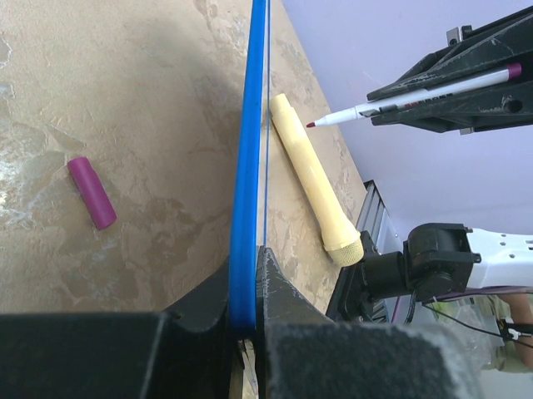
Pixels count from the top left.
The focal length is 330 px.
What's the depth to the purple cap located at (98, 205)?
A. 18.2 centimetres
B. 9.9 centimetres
A

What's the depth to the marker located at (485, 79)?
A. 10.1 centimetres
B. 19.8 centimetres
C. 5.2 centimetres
B

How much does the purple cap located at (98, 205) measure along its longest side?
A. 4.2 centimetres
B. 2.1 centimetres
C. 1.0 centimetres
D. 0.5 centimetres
A

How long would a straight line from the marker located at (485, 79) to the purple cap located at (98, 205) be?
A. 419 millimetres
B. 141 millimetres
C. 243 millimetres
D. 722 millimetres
C

